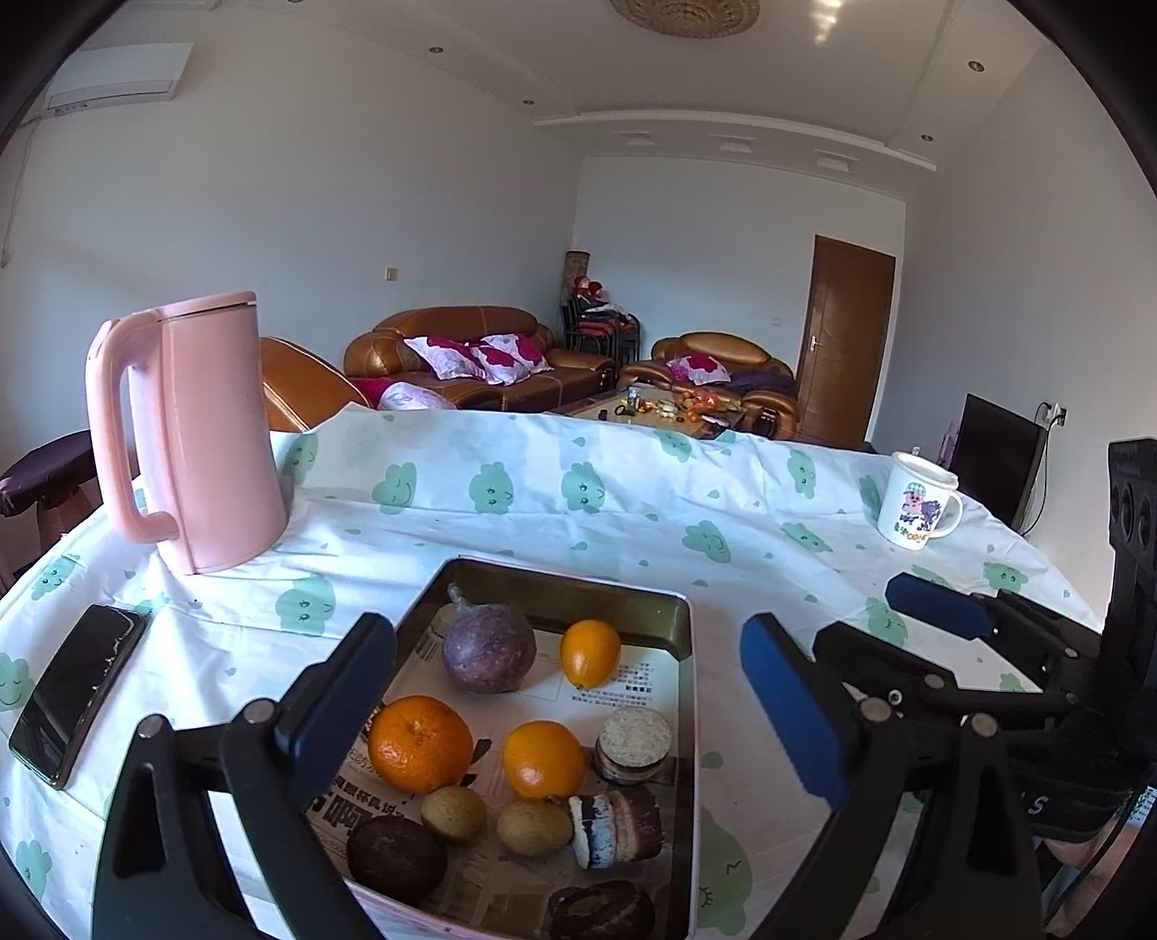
If you traced a finger across the picture starting from its right side, would it hit the cartoon mug after the purple passion fruit seen at (488,648)?
No
After rotating the image a quarter turn to the left, would the purple passion fruit seen at (488,648) sit above or below the cartoon mug?
Below
Suppose the cartoon mug and the purple passion fruit seen at (488,648) were aligned directly in front of the lens, one behind the other. Which would be hidden, the cartoon mug or the purple passion fruit seen at (488,648)?
The cartoon mug
Which of the dark fruit seen at (395,857) or the cartoon mug could a straight wire from the camera reach only using the longer length?
The cartoon mug
If the camera turned away from the dark fruit seen at (395,857) by mistake, from which edge of the view would the dark fruit seen at (395,857) leave, left or right?
Left
To keep a napkin apart from the dark fruit seen at (395,857), which side of the photo, right or left, should it be placed on?
Right
